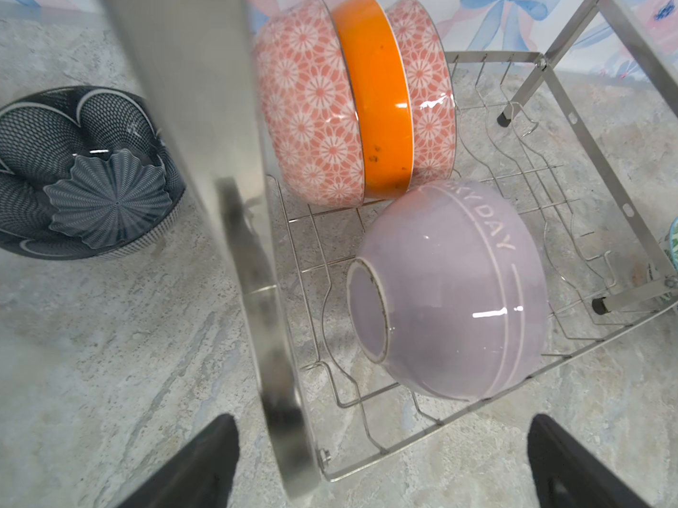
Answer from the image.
Does the part of the blue bowl located at (64, 172) fall inside the left half of the frame?

yes

To move the lavender bowl located at (451, 289) toward the frame edge it is already nearest, should the wrist yaw left or right?

left

